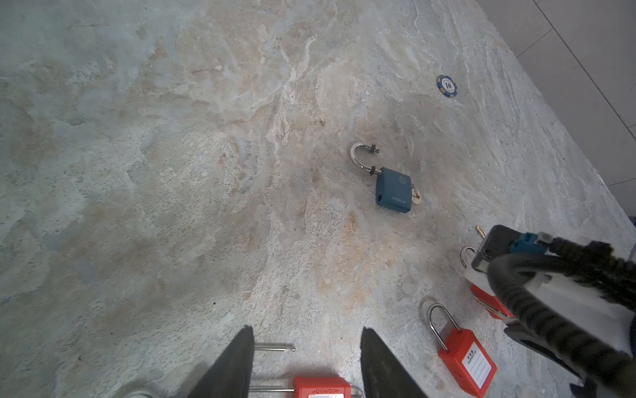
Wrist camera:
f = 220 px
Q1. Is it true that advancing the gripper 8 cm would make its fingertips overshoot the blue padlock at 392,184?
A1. No

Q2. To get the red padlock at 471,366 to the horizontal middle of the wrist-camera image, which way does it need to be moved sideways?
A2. Left

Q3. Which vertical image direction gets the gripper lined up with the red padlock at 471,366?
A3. Down

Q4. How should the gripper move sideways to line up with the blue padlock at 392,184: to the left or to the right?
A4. Right

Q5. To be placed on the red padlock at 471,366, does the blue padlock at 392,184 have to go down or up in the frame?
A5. Down

